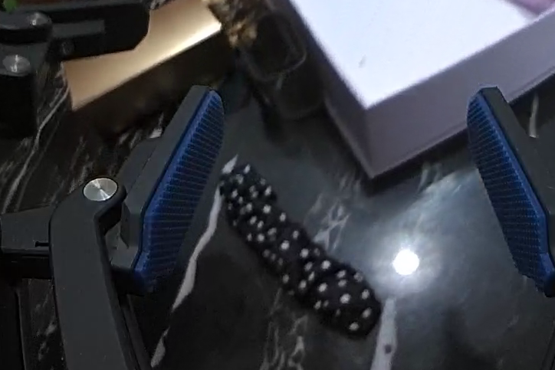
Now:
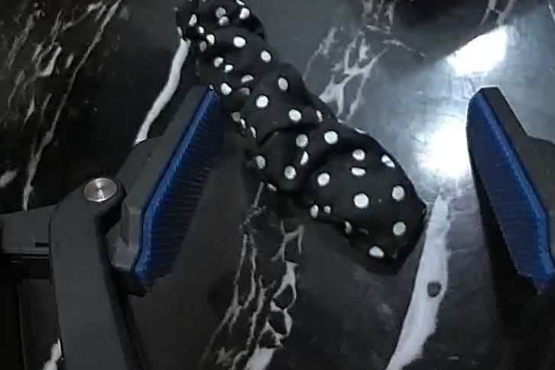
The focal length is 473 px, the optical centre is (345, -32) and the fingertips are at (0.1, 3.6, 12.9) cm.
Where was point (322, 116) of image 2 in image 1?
[318, 251]
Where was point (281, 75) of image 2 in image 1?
[294, 228]
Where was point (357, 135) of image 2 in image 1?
[340, 262]
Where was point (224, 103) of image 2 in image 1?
[258, 245]
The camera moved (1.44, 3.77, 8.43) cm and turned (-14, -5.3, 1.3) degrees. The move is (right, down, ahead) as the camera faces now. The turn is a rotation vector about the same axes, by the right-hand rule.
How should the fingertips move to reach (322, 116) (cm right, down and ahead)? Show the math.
Match in image 1: (318, 251)
Lens distortion: too large to triangulate
Depth by eye ≈ 11.7 cm
Right of the camera = (x - centre x) × depth / focal length = (322 - 345) × 11.7 / 473 = -0.6 cm
Down from the camera = (y - centre y) × depth / focal length = (116 - (-32)) × 11.7 / 473 = 3.7 cm
Offset = (right, down, depth) - fingertips = (-0.6, 3.7, 11.7) - (0.1, 3.6, 12.9) = (-0.7, 0.1, -1.2) cm
Between the fingers? yes
